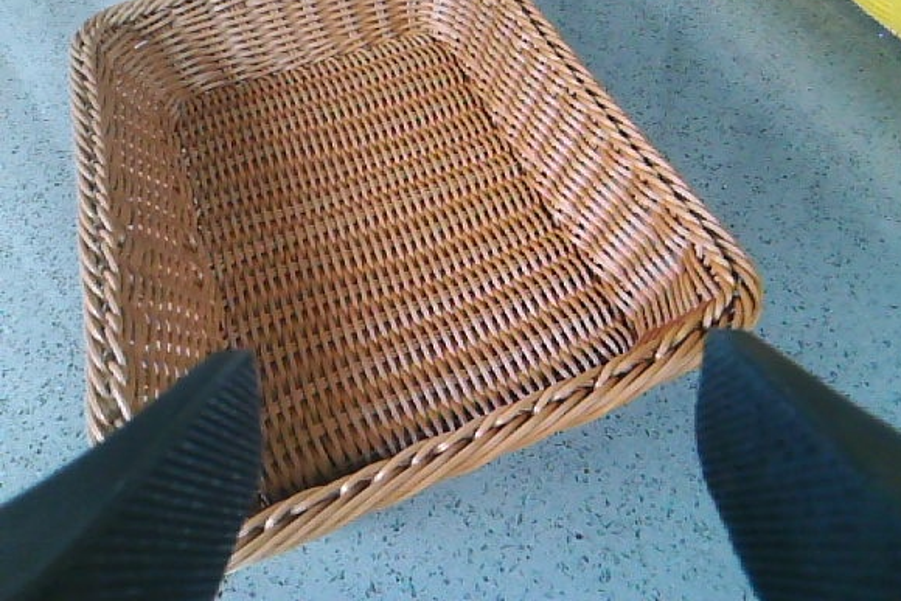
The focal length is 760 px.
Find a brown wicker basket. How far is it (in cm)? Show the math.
Position in the image: (685, 243)
Opposite edges: (87, 326), (614, 101)
Span in the image = sqrt((614 - 87)^2 + (326 - 101)^2) = 573 px
True span ≈ 24.1 cm
Distance = focal length * true span / span in the image = 760 * 24.1 / 573 = 32.0 cm
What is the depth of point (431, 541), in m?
0.29
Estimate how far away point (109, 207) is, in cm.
33.5
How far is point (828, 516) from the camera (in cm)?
7.8
